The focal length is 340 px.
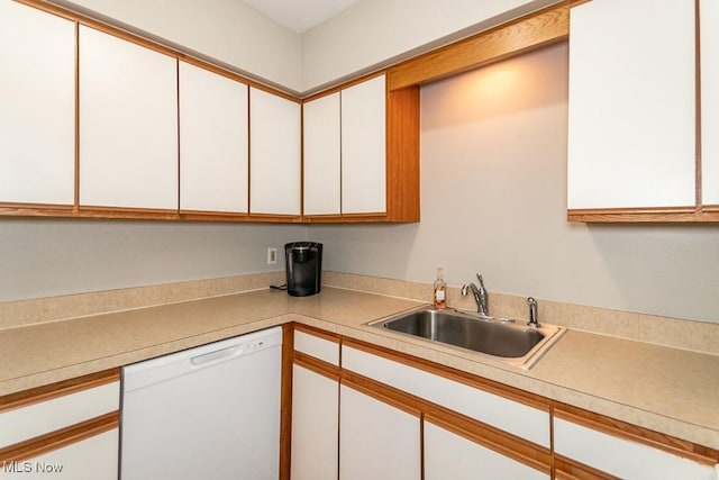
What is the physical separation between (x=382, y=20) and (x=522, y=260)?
53.2 inches

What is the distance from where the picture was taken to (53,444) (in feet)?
3.26

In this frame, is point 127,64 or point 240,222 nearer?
point 127,64

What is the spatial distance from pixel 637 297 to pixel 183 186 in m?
1.97

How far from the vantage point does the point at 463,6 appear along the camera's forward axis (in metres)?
1.40

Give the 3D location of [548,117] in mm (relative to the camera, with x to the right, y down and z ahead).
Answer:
(821, -531, 1455)

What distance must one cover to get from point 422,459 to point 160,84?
73.9 inches

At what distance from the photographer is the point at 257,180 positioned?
74.9 inches

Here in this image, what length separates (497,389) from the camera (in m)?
1.04

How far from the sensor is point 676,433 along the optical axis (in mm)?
762

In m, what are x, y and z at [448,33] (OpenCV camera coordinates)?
(0.39, -0.89, 1.45)

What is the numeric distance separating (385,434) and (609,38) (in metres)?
1.59

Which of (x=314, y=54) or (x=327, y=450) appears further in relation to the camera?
(x=314, y=54)

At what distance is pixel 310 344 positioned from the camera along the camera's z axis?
1.59 m

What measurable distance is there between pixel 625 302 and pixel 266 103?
77.6 inches

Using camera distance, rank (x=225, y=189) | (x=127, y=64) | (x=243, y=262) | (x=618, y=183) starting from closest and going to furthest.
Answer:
(x=618, y=183) → (x=127, y=64) → (x=225, y=189) → (x=243, y=262)

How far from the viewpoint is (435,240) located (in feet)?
6.06

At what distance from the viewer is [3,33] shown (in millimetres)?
1132

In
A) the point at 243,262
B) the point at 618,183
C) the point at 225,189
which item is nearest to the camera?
the point at 618,183

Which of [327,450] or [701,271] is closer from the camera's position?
[701,271]

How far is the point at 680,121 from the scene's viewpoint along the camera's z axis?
976 mm

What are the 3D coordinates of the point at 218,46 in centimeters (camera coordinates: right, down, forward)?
(-70, -96, 167)

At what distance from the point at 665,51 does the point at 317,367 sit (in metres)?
1.69
